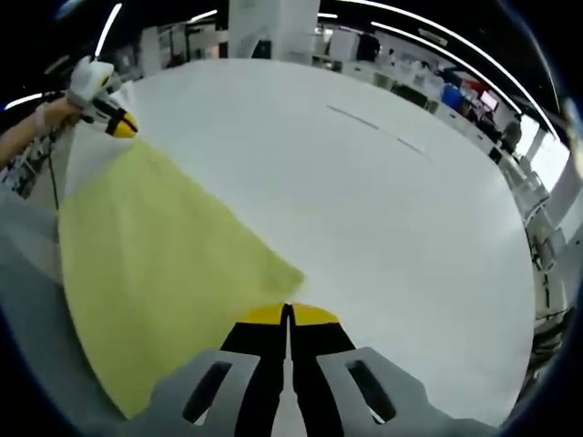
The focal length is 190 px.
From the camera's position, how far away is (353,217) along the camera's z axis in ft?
0.648

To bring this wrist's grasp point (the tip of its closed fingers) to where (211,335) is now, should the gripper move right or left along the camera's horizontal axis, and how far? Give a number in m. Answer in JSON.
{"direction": "left", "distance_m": 0.066}

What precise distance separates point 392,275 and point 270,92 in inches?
19.90

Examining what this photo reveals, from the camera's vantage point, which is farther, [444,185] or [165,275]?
[444,185]

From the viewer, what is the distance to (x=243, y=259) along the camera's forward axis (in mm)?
155

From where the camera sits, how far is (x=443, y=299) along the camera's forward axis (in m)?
0.142

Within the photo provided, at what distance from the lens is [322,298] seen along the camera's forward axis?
0.472 feet

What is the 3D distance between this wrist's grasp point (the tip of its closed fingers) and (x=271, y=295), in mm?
27

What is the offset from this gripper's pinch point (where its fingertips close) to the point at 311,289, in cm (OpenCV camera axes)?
(0.7, 0.2, 2.0)

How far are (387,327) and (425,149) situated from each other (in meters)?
0.404

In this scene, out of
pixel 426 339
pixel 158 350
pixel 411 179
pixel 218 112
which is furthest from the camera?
pixel 218 112

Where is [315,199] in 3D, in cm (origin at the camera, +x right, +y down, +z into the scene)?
(3.0, -2.1, 20.7)

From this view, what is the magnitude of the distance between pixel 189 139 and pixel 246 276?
25.2 centimetres

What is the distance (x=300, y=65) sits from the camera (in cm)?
84.4

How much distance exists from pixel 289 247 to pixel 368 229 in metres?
0.086

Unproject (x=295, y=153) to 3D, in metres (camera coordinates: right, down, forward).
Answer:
(0.010, -0.092, 0.259)

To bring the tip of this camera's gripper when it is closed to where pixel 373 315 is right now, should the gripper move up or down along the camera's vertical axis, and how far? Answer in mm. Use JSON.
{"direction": "down", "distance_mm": 25}

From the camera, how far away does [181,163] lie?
0.758ft

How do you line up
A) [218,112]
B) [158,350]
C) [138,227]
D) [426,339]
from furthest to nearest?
[218,112] > [138,227] > [426,339] > [158,350]

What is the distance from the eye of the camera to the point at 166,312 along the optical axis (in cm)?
11.5

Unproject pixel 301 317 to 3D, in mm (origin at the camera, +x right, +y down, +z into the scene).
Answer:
(7, 51, 91)

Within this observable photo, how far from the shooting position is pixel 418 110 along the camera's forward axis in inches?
23.38

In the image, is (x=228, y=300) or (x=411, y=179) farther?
(x=411, y=179)

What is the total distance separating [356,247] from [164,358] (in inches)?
7.59

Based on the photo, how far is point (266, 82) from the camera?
51.7 cm

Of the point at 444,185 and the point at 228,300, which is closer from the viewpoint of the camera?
the point at 228,300

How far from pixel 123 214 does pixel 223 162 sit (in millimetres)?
146
